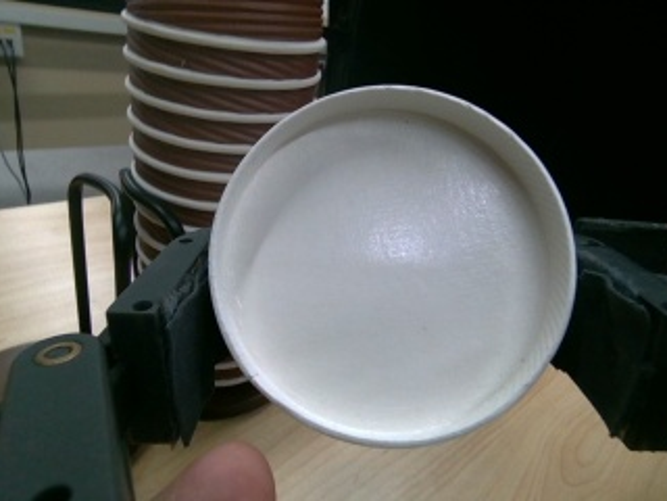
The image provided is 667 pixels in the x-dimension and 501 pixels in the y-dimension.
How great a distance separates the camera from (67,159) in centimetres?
209.0

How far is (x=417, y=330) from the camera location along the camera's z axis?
0.087 m

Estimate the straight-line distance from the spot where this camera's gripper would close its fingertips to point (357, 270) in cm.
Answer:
2.4

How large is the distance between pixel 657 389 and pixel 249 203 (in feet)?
0.254

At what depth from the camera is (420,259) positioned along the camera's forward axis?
9.0cm

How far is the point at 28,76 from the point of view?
1.261 metres

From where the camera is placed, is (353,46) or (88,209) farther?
(353,46)

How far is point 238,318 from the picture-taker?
0.285 ft

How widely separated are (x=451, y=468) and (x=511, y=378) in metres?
0.211

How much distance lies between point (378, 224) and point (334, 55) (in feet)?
5.221

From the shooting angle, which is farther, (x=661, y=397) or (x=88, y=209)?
(x=88, y=209)

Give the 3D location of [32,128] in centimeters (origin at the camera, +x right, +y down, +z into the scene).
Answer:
(-88.7, -35.9, 132.7)

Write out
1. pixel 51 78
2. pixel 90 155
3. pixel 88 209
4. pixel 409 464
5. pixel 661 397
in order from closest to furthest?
pixel 661 397, pixel 409 464, pixel 88 209, pixel 51 78, pixel 90 155

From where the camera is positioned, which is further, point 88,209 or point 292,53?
point 88,209

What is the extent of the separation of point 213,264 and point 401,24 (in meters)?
1.434

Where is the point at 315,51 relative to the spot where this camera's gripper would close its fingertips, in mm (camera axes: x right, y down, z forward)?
(-18, -93, 80)

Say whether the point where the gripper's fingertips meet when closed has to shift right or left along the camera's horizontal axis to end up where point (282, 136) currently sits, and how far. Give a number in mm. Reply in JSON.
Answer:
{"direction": "left", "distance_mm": 20}

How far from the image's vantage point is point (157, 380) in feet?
0.242

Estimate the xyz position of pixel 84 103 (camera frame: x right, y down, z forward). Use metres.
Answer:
(-0.767, -0.453, 1.389)

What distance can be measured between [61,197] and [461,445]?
6.325ft

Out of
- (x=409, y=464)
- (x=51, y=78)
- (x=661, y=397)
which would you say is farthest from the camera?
(x=51, y=78)

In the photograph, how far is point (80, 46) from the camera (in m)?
1.313

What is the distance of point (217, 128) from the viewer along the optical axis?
0.611 feet

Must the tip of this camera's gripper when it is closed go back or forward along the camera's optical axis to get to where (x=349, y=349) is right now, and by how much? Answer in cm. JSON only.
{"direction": "back", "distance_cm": 2.6}

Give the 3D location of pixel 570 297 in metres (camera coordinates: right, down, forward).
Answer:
(0.042, 0.008, 0.079)

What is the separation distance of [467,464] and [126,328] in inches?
9.90

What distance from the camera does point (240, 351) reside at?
0.080 m
